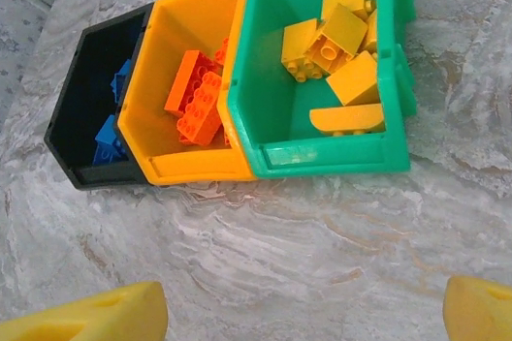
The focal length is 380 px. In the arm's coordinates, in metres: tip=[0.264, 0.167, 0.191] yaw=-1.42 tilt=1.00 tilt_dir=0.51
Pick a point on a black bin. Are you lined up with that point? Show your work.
Black bin: at (72, 130)
Going straight down, the gripper lands at: (444, 321)
Gap right in the picture: about -0.339 m
Gap up in the picture: about 0.198 m
Picture right, in the arm's axes = (cos(yaw), sin(yaw)) = (cos(-1.42), sin(-1.42)) = (0.150, -0.989)
Picture up, in the arm's axes = (-sin(yaw), cos(yaw)) = (0.989, 0.150)
Move = gap right * picture right + gap up * picture up = -0.339 * (0.150, -0.989) + 0.198 * (0.989, 0.150) = (0.145, 0.365) m
Goal = tip + move = (0.264, 0.167) + (0.145, 0.365) = (0.409, 0.532) m
Length of the move = sqrt(0.145^2 + 0.365^2) = 0.393 m
Lined up (within 0.02 m)? 0.393 >= 0.02, so no
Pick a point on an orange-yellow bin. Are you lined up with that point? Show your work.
Orange-yellow bin: at (198, 169)
Going straight down, the gripper lands at: (444, 321)
Gap right in the picture: about -0.171 m
Gap up in the picture: about 0.124 m
Picture right, in the arm's axes = (cos(yaw), sin(yaw)) = (cos(-1.42), sin(-1.42)) = (0.150, -0.989)
Picture up, in the arm's axes = (-sin(yaw), cos(yaw)) = (0.989, 0.150)
Move = gap right * picture right + gap up * picture up = -0.171 * (0.150, -0.989) + 0.124 * (0.989, 0.150) = (0.097, 0.188) m
Goal = tip + move = (0.264, 0.167) + (0.097, 0.188) = (0.361, 0.355) m
Length of the move = sqrt(0.097^2 + 0.188^2) = 0.212 m
Lined up (within 0.02 m)? 0.212 >= 0.02, so no
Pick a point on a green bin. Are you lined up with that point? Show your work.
Green bin: at (324, 154)
Going straight down, the gripper lands at: (444, 321)
Gap right in the picture: about -0.053 m
Gap up in the picture: about 0.107 m
Picture right, in the arm's axes = (cos(yaw), sin(yaw)) = (cos(-1.42), sin(-1.42)) = (0.150, -0.989)
Picture up, in the arm's axes = (-sin(yaw), cos(yaw)) = (0.989, 0.150)
Move = gap right * picture right + gap up * picture up = -0.053 * (0.150, -0.989) + 0.107 * (0.989, 0.150) = (0.098, 0.068) m
Goal = tip + move = (0.264, 0.167) + (0.098, 0.068) = (0.362, 0.235) m
Length of the move = sqrt(0.098^2 + 0.068^2) = 0.119 m
Lined up (within 0.02 m)? 0.119 >= 0.02, so no
